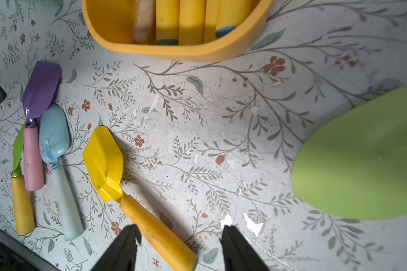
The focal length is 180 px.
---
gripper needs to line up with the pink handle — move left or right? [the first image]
Left

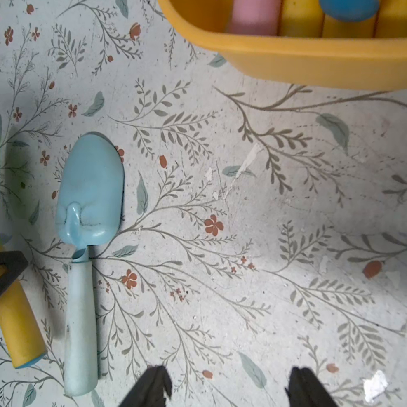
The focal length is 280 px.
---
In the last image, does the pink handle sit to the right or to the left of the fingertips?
Right

